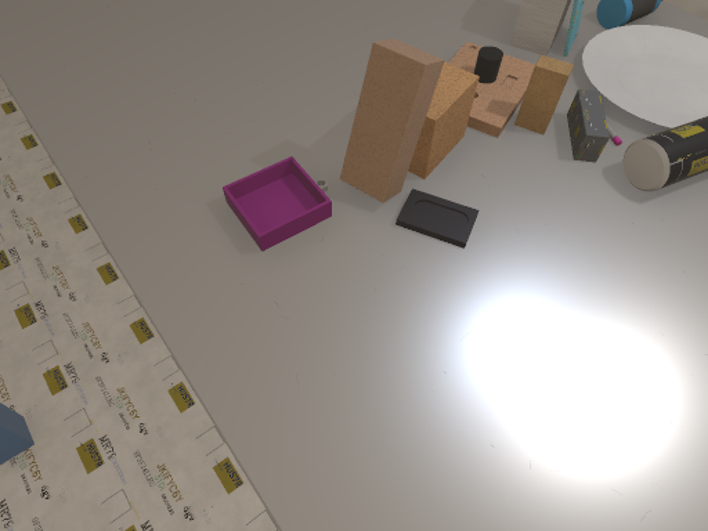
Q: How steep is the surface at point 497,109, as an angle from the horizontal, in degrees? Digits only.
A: 0
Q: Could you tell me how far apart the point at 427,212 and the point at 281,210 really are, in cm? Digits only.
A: 17.6
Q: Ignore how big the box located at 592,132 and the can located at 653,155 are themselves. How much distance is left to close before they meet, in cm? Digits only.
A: 2.5
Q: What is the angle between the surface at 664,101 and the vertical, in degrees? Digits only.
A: 90
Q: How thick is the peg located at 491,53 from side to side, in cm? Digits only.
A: 3.5
